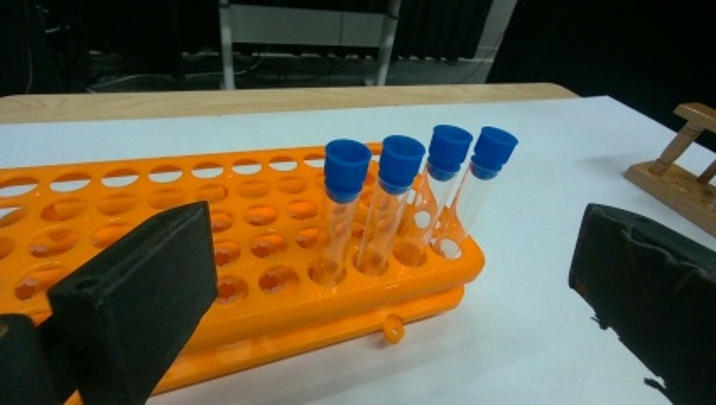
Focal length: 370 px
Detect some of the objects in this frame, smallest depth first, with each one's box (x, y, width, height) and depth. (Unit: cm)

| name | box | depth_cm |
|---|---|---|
| test tube with blue cap | [309, 138, 63, 149] | 13.3 |
| test tube with blue cap | [355, 135, 71, 140] | 13.3 |
| test tube with blue cap | [393, 125, 80, 142] | 14.4 |
| test tube with blue cap | [432, 127, 86, 131] | 15.4 |
| orange test tube rack | [0, 147, 485, 246] | 20.2 |
| wooden rack | [625, 103, 91, 133] | 35.9 |

